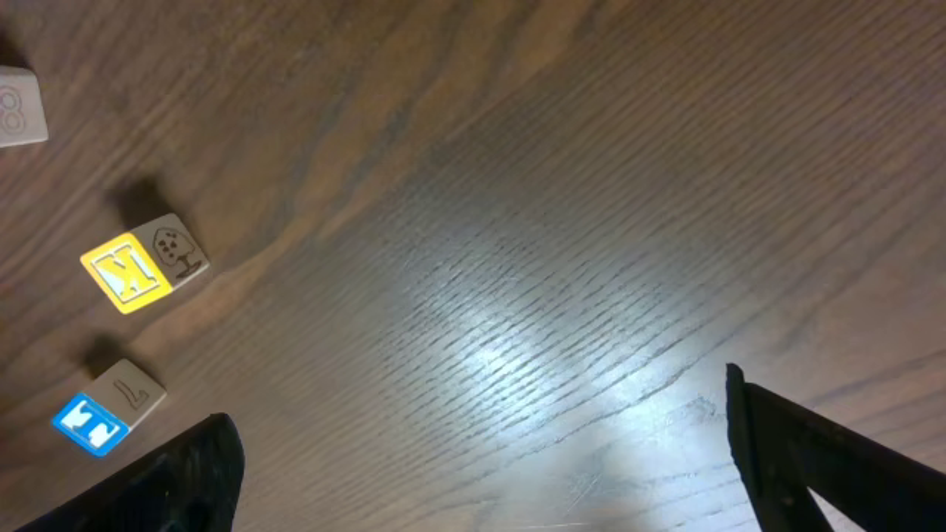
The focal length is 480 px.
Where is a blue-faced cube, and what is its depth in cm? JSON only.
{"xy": [107, 411], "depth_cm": 23.4}
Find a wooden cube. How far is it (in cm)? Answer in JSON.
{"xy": [24, 120], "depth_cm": 20.4}
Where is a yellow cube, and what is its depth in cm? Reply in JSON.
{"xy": [120, 265], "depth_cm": 20.3}
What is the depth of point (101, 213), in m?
0.228
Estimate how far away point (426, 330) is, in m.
0.242
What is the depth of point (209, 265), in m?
0.235
